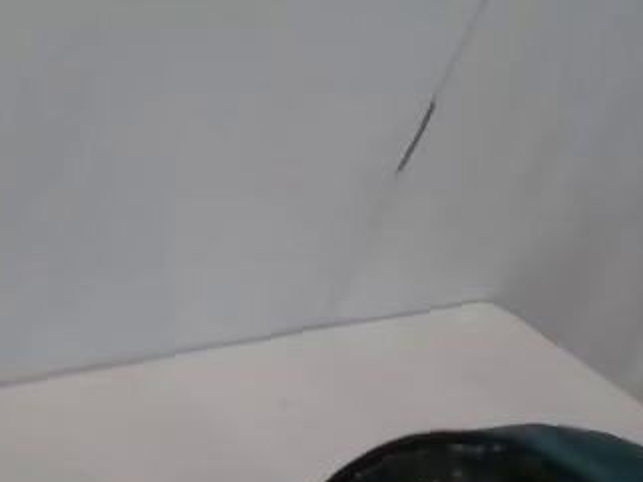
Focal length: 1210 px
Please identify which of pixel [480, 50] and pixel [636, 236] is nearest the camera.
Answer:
pixel [480, 50]
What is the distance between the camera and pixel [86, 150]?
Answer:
approx. 0.450 m
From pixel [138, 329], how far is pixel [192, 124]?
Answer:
approx. 0.104 m
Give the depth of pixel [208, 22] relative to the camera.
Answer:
approx. 0.461 m
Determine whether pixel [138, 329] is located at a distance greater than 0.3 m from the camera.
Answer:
yep
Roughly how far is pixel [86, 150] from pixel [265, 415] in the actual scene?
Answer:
approx. 0.174 m
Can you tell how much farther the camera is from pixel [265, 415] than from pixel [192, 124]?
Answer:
approx. 0.080 m
